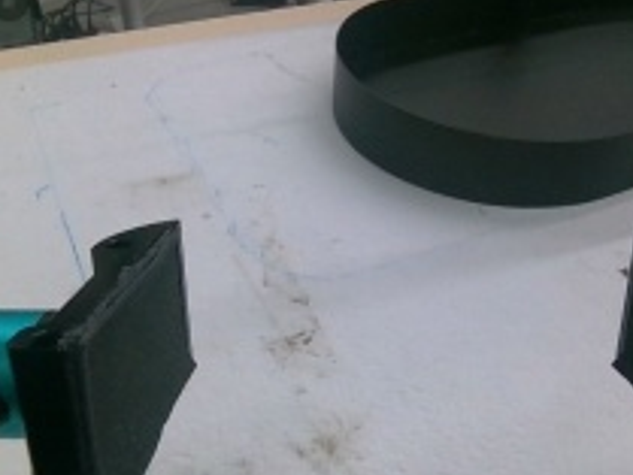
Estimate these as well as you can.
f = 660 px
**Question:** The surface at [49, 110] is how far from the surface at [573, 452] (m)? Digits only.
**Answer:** 0.264

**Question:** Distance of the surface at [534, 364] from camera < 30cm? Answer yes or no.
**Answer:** yes

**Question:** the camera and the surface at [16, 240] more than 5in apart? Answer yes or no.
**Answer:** yes

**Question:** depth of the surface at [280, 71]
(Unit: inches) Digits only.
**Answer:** 13.6

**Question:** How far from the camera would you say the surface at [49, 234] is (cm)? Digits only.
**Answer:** 24.1

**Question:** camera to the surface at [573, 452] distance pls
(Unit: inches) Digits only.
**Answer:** 6.7

